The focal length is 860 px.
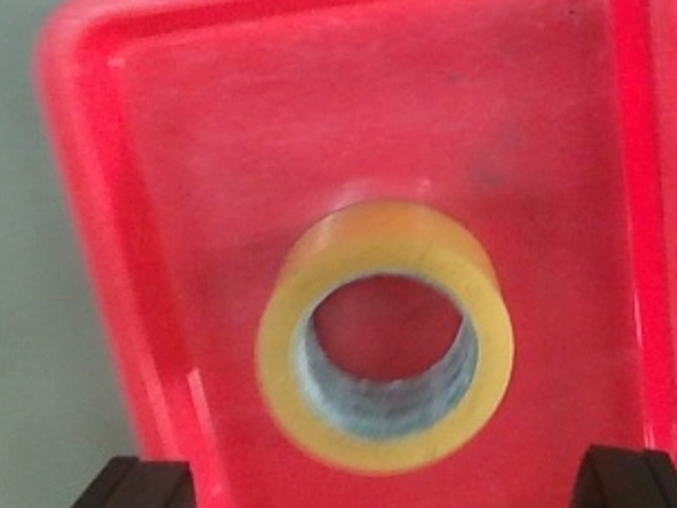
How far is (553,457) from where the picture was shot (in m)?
0.44

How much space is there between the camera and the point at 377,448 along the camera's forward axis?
15.39 inches

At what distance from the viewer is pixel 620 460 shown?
16.4 cm

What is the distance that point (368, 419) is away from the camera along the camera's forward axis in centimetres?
40.2

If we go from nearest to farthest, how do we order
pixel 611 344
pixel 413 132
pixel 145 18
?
1. pixel 145 18
2. pixel 413 132
3. pixel 611 344

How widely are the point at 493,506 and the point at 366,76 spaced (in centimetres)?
23.4

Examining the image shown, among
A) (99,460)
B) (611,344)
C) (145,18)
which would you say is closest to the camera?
(145,18)

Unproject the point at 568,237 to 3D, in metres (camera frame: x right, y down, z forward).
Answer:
(0.109, -0.008, 0.399)

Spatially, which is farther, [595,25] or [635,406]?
[635,406]

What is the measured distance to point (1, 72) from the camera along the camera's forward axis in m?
0.39

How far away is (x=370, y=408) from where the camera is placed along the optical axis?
1.350 feet

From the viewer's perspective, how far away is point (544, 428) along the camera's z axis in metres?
0.43

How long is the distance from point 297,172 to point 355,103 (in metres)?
0.04

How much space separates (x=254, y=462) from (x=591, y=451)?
30.5 cm

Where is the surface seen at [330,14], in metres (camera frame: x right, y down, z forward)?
(-0.003, -0.104, 0.370)

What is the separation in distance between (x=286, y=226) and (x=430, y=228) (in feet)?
0.23

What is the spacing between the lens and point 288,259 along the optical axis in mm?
400

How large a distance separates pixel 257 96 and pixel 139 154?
2.35 inches

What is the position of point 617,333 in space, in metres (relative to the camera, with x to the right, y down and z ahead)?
(0.137, 0.039, 0.414)

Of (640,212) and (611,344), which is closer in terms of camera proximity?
(640,212)

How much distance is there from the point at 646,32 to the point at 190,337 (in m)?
0.25

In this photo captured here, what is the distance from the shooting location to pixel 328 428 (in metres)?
0.39

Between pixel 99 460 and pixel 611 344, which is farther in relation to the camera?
pixel 99 460
